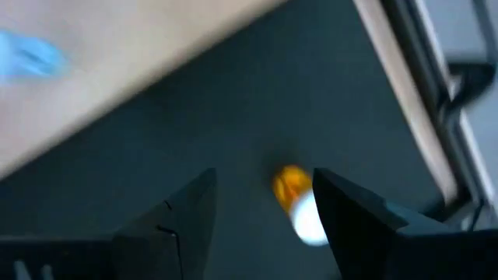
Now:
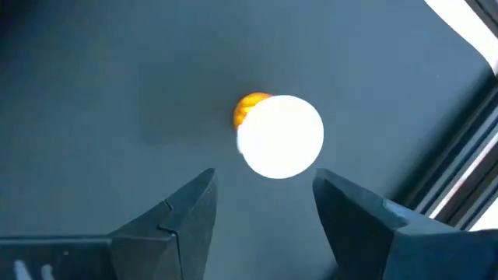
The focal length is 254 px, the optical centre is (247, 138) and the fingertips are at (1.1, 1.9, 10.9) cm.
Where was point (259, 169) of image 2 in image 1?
[305, 240]
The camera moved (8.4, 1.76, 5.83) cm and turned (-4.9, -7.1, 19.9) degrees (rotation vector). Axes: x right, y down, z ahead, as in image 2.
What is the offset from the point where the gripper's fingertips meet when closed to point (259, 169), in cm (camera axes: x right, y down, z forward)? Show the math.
Same point in image 1: (305, 240)
Lens distortion: small
Without the rotation = (305, 240) rotated by (4.9, 7.1, -19.9) degrees = (365, 188)
Parallax in x = 365 - 259 = 106 px
Pixels from centre = 365 - 247 = 118 px
Depth = (focal length * move right - pixels from centre * move ahead) / parallax = (254 * 8.4 - 118 * 5.83) / 106 = (2133.6 - 687.94) / 106 = 1445.66 / 106 = 13.6 cm
Right of the camera = (x - centre x) * depth / focal length = (259 - 247) * 13.6 / 254 = 0.6 cm
Down from the camera = (y - centre y) * depth / focal length = (169 - 138) * 13.6 / 254 = 1.7 cm
Offset = (right, down, depth) - fingertips = (0.6, 1.7, 13.6) - (1.1, 1.9, 10.9) = (-0.5, -0.2, 2.7) cm
Between the fingers? no
